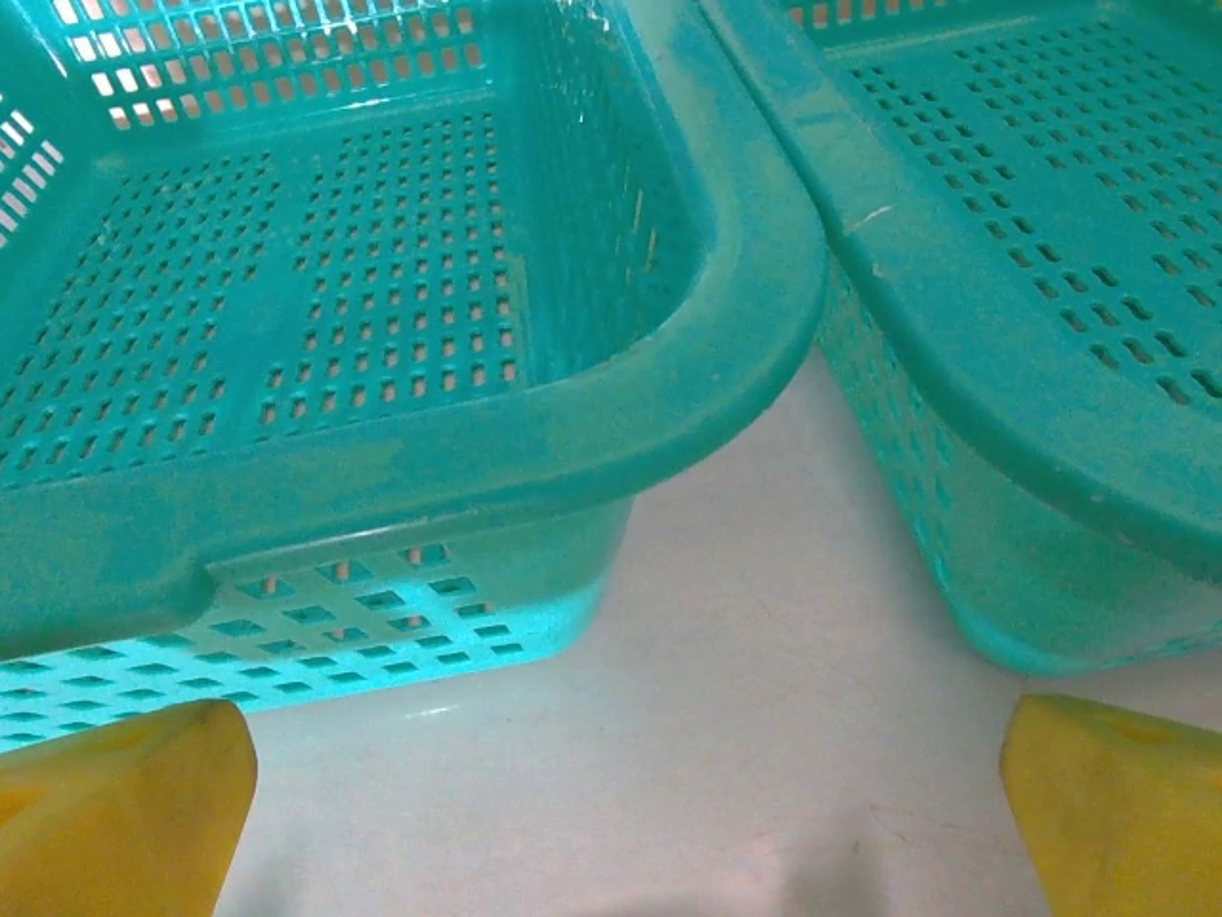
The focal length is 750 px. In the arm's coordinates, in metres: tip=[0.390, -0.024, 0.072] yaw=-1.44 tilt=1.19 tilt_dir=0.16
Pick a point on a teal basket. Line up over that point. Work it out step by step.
Teal basket: at (1007, 161)
Where the gripper would land: (624, 736)
Offset right in the picture ~ 0.132 m
Offset up in the picture ~ 0.214 m
Picture right, in the arm's axes = (cos(yaw), sin(yaw)) = (cos(-1.44), sin(-1.44)) = (0.130, -0.991)
Picture up, in the arm's axes = (-sin(yaw), cos(yaw)) = (0.991, 0.130)
Move = offset right * picture right + offset up * picture up = 0.132 * (0.130, -0.991) + 0.214 * (0.991, 0.130) = (0.229, -0.103) m
Target = tip + move = (0.390, -0.024) + (0.229, -0.103) = (0.619, -0.127) m
Distance to move = sqrt(0.229**2 + (-0.103)**2) = 0.251 m
Lined up before moving (within 0.02 m)? 0.251 >= 0.02, so no
